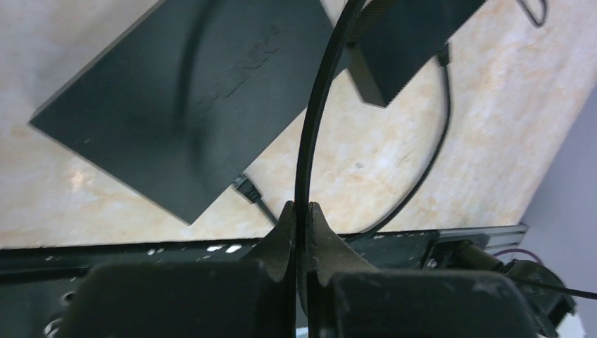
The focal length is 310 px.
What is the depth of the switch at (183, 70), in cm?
16.9
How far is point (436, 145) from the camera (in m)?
0.36
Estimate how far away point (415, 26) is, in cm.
23.3
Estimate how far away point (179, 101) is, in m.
0.16
